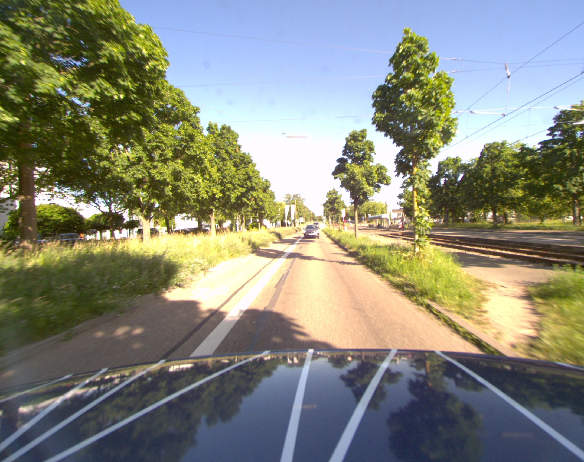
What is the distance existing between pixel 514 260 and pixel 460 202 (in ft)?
138

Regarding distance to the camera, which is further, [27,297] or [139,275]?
[139,275]

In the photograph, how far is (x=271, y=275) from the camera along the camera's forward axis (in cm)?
852

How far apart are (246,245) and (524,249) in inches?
605

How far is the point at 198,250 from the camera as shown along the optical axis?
1075 centimetres

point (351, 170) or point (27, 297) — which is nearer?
point (27, 297)

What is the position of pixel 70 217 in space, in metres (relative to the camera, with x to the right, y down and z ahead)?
(-28.80, -1.77, 34.84)

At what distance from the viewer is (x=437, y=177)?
46.8m

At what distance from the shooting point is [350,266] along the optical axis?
9269 millimetres

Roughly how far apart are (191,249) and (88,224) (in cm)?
4179

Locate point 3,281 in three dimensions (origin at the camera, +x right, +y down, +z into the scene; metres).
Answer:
(-5.26, 0.92, 5.00)

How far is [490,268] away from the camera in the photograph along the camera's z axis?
744 centimetres

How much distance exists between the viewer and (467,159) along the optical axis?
4211 centimetres

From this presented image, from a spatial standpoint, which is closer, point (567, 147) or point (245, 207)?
point (567, 147)

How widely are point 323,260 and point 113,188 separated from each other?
12226 mm

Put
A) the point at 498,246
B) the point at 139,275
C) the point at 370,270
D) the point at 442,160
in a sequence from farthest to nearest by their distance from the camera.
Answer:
the point at 442,160 → the point at 498,246 → the point at 370,270 → the point at 139,275

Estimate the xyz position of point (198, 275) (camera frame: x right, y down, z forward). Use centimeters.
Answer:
(-260, 125, 721)

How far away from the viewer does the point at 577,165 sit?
22.5 m

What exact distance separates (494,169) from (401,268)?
4121 centimetres

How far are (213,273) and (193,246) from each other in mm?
1518

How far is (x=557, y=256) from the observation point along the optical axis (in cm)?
1027

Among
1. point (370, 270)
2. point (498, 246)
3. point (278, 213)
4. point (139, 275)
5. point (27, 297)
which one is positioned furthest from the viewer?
point (278, 213)

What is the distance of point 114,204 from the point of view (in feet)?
101
